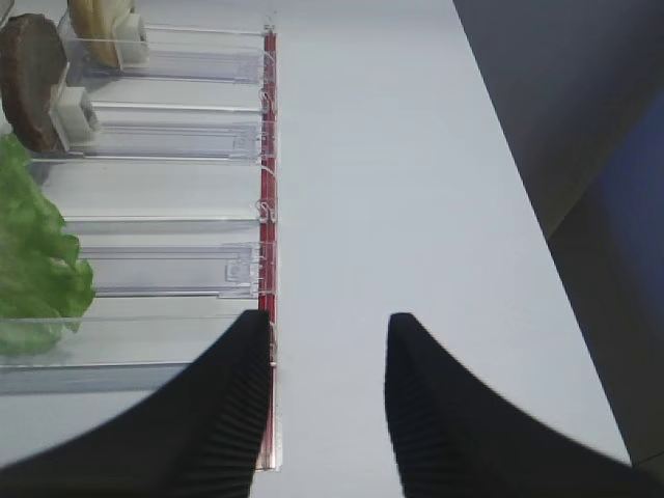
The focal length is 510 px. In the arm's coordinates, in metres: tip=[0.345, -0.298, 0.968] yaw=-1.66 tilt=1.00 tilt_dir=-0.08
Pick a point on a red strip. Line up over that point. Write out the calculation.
Red strip: pixel (267, 156)
Going straight down, the gripper lands at: (335, 478)
Offset right in the picture ≈ -0.054 m
Offset up in the picture ≈ 0.228 m
Picture right, in the arm's axes = (cos(yaw), sin(yaw)) = (cos(-1.66), sin(-1.66)) = (-0.089, -0.996)
Picture up, in the arm's axes = (-sin(yaw), cos(yaw)) = (0.996, -0.089)
Move = offset right * picture right + offset up * picture up = -0.054 * (-0.089, -0.996) + 0.228 * (0.996, -0.089) = (0.232, 0.033) m
Target = tip + move = (0.345, -0.298) + (0.232, 0.033) = (0.577, -0.265) m
Length of the move = sqrt(0.232^2 + 0.033^2) = 0.234 m
Lined up before moving (within 0.02 m)? 0.234 >= 0.02, so no
